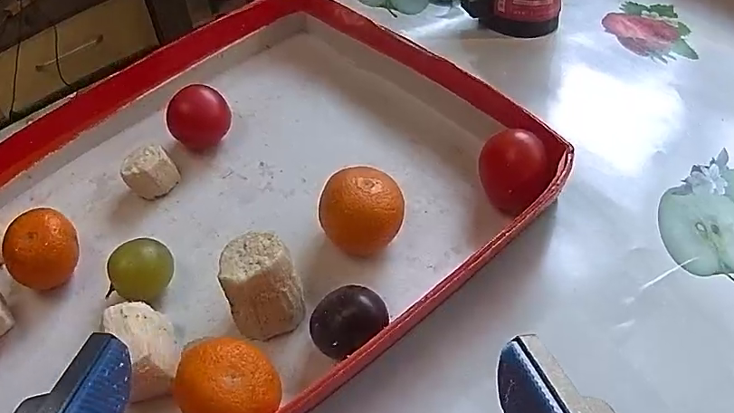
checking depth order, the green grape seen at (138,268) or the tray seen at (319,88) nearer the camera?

Between the green grape seen at (138,268) and the tray seen at (319,88), the lens is nearest to the green grape.

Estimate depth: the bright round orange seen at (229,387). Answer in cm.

The camera sees the bright round orange seen at (229,387) at a depth of 16.7 cm.

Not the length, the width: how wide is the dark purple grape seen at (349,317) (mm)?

The estimated width of the dark purple grape seen at (349,317) is 28 mm.

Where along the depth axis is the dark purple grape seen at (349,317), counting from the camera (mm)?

The depth of the dark purple grape seen at (349,317) is 189 mm.

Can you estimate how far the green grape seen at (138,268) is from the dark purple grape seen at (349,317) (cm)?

The distance separating the dark purple grape seen at (349,317) and the green grape seen at (138,268) is roughly 8.7 cm.

